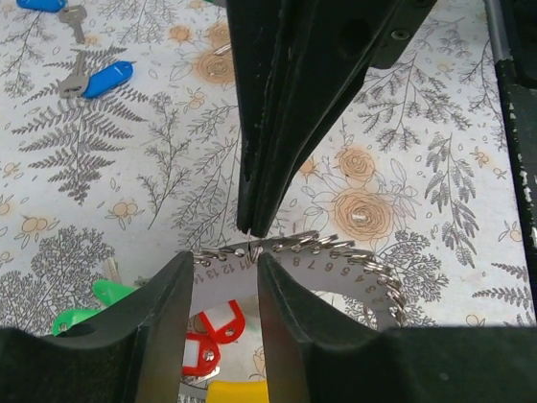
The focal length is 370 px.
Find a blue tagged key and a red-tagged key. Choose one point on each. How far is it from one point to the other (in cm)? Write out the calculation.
Blue tagged key: pixel (116, 73), depth ≈ 30.5 cm
Red-tagged key: pixel (224, 320), depth ≈ 21.6 cm
Difference across the image ≈ 19.8 cm
Depth difference = 30.5 - 21.6 = 8.9 cm
Total distance = √(difference across the image² + depth difference²) = √(19.8² + 8.9²) = 21.7 cm
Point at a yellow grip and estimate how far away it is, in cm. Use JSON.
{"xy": [226, 396], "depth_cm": 19.4}
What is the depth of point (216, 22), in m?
0.344
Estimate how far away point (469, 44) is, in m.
0.338
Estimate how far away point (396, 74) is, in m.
0.318
